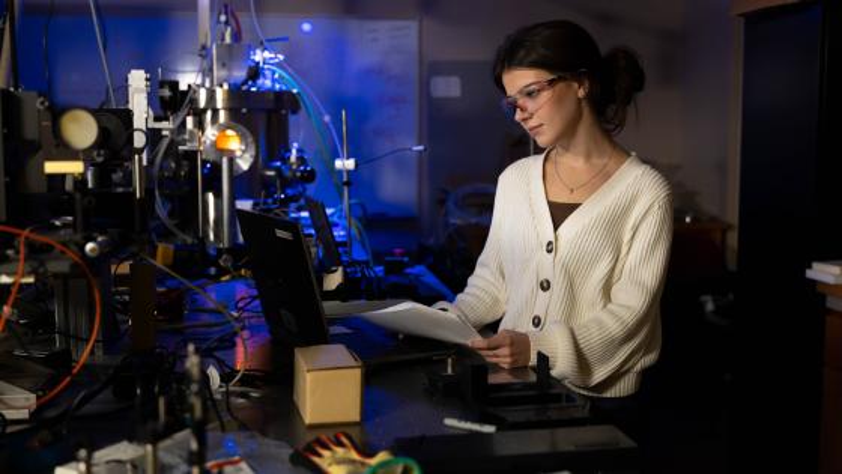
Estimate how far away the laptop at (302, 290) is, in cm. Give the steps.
Edges: (235, 210), (430, 358)
True size ~ 43.9 cm
Apparent size = sqrt((430 - 235)**2 + (358 - 210)**2) = 245 px
Focal length ~ 920 px
Distance = focal length * true size / apparent size = 920 * 43.9 / 245 = 164.8 cm
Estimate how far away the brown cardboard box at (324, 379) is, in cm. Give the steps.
Edges: (328, 343), (328, 424)
True size ~ 11.2 cm
Apparent size = 424 - 343 = 81 px
Distance = focal length * true size / apparent size = 920 * 11.2 / 81 = 127.2 cm
